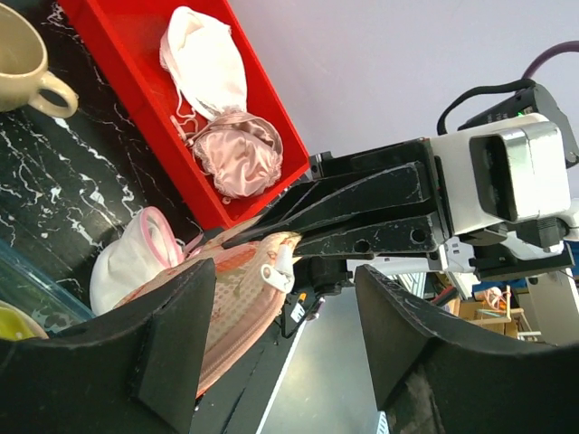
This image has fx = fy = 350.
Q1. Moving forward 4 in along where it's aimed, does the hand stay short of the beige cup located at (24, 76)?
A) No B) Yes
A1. B

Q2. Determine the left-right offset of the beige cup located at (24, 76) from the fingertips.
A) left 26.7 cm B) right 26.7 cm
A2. A

